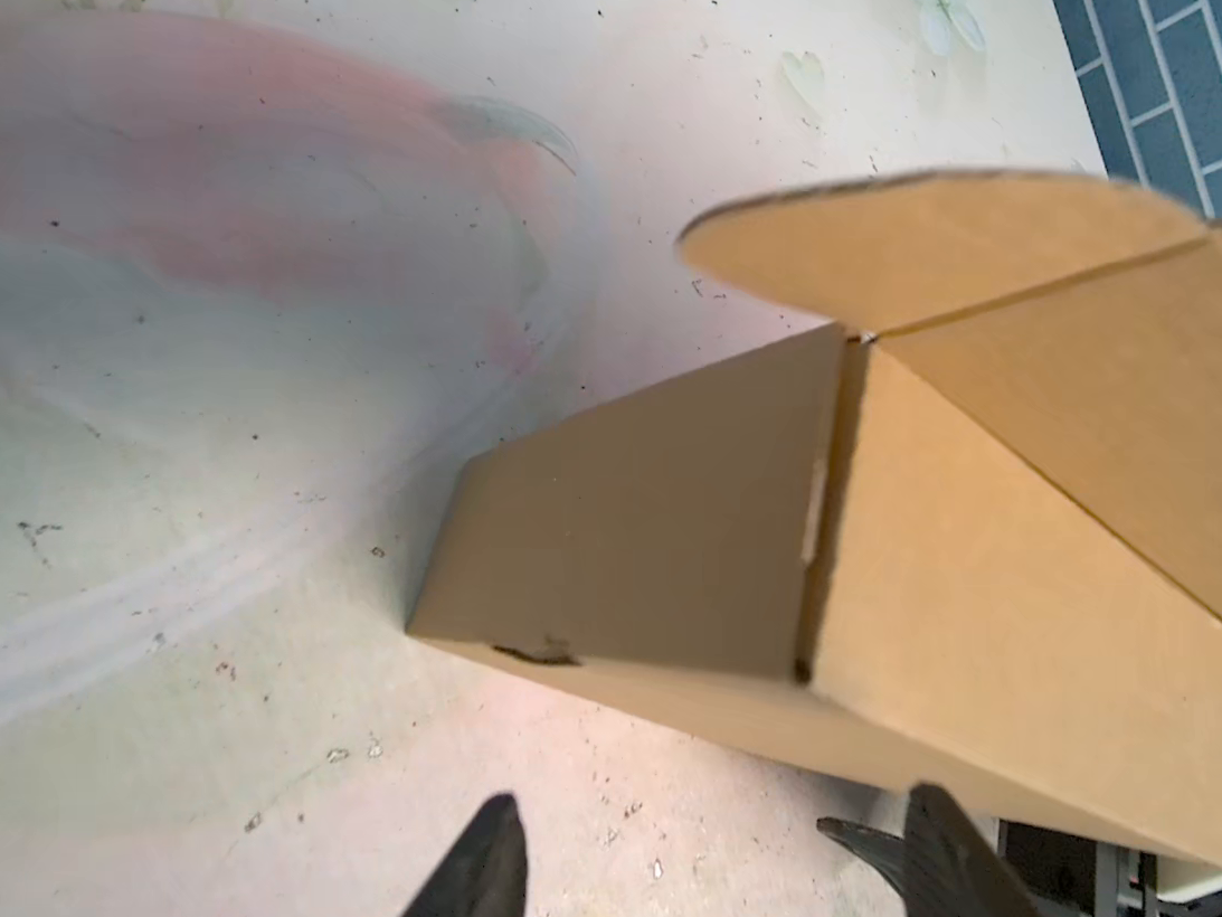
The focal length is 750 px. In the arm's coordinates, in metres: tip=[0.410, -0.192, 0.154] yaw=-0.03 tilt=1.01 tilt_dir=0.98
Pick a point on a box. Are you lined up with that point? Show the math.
Box: pixel (908, 551)
Going straight down, the gripper lands at: (367, 722)
Offset right in the picture ≈ 0.021 m
Offset up in the picture ≈ 0.029 m
Picture right, in the arm's axes = (cos(yaw), sin(yaw)) = (cos(-0.03), sin(-0.03)) = (1.000, -0.030)
Picture up, in the arm's axes = (-sin(yaw), cos(yaw)) = (0.030, 1.000)
Move = offset right × picture right + offset up × picture up = 0.021 × (1.000, -0.030) + 0.029 × (0.030, 1.000) = (0.022, 0.028) m
Goal = tip + move = (0.410, -0.192) + (0.022, 0.028) = (0.432, -0.164) m
Distance to move = √(0.022² + 0.028²) = 0.036 m
Lined up (within 0.02 m)? 0.036 ≥ 0.02, so no
